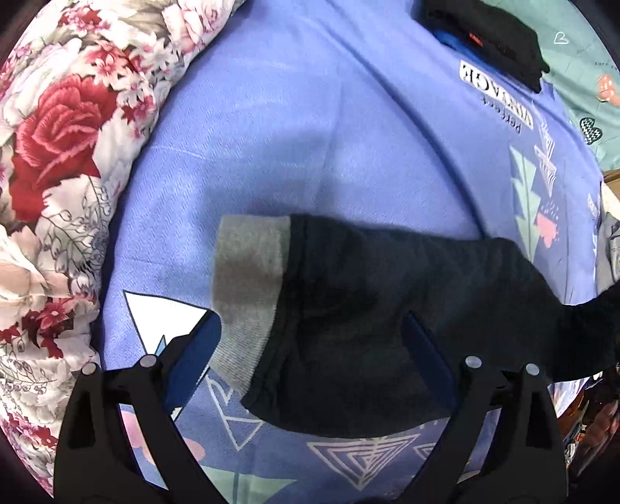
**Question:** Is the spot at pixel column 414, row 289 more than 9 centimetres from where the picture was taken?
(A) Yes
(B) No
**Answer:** A

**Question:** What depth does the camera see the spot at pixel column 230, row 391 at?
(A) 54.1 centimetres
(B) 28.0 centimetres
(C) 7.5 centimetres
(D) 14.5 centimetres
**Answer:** D

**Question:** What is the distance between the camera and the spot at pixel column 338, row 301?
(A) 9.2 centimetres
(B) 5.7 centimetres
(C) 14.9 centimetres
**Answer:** C

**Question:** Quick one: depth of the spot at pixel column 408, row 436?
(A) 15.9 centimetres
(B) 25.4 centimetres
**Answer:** A

